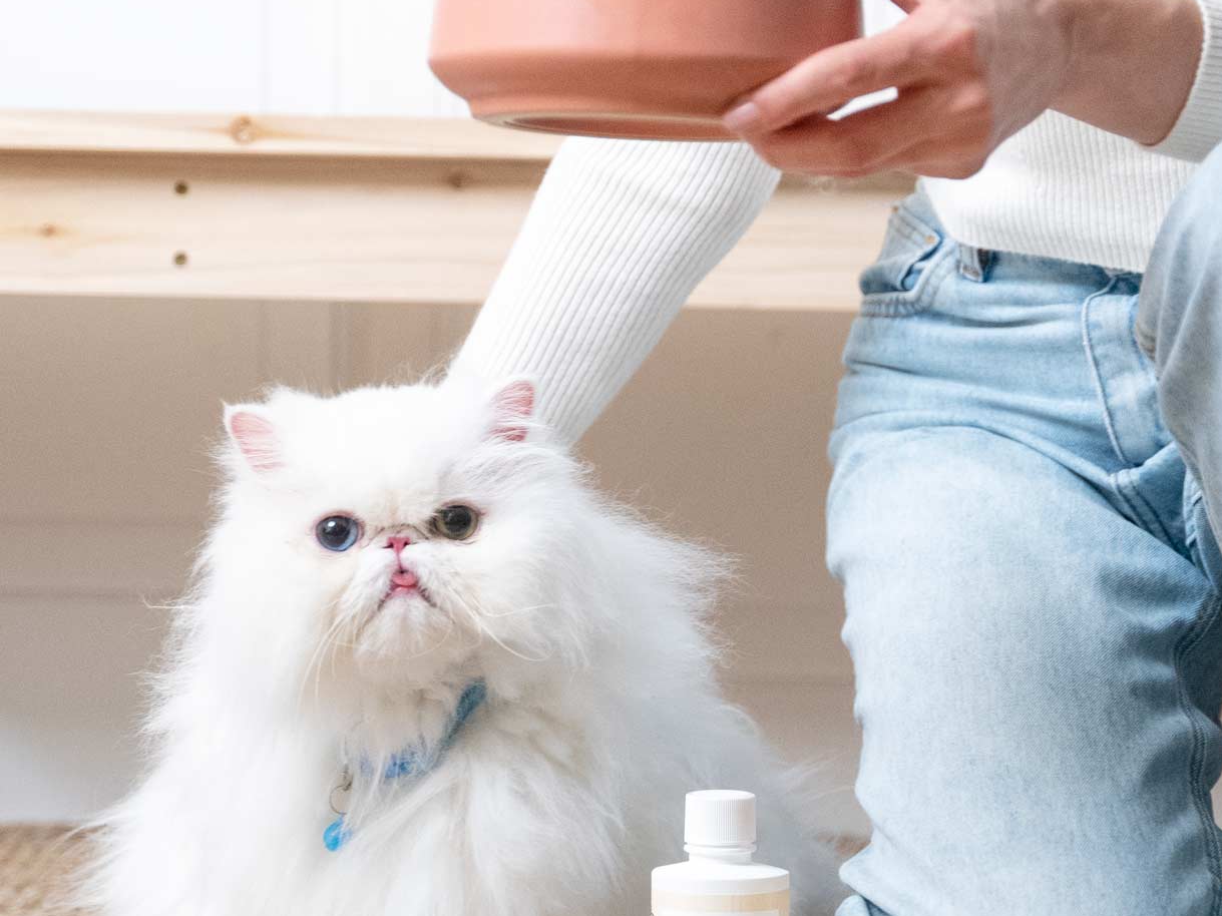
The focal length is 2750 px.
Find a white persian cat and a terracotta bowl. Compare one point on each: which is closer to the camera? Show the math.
White persian cat: pixel (424, 773), depth ≈ 120.0 cm
Terracotta bowl: pixel (632, 21), depth ≈ 100.7 cm
Compare the depths: 100.7 < 120.0
Answer: terracotta bowl
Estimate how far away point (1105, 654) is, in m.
1.254
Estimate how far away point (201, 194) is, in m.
1.566
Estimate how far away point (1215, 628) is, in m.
1.298
